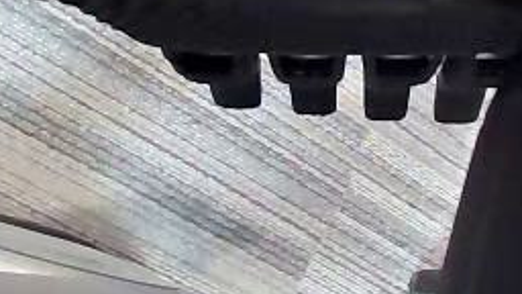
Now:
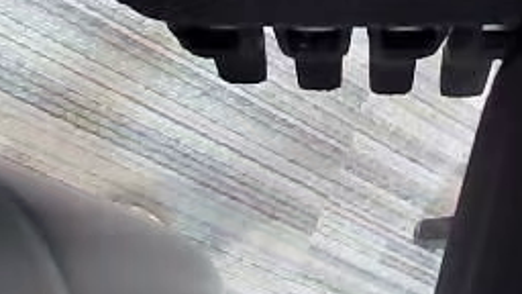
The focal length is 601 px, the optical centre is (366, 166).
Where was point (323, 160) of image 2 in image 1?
[317, 199]
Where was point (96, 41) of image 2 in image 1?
[81, 57]
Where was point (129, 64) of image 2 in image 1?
[115, 83]
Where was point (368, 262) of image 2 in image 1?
out of view
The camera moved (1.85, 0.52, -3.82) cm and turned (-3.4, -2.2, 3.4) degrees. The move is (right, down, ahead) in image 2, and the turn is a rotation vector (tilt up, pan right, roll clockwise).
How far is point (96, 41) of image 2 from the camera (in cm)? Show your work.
Match in image 1: (81, 57)
Lens distortion: small
Without the rotation = (81, 57) rotated by (3.4, 2.2, -3.4) degrees = (99, 38)
Shift in x = 99 - 96 = 3 px, too small to triangulate
Depth ≈ 48.4 cm
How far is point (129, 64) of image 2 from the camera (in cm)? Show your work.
Match in image 1: (115, 83)
Lens distortion: small
Without the rotation = (115, 83) rotated by (3.4, 2.2, -3.4) degrees = (134, 62)
Shift in x = 134 - 129 = 5 px, too small to triangulate
Depth ≈ 49.2 cm
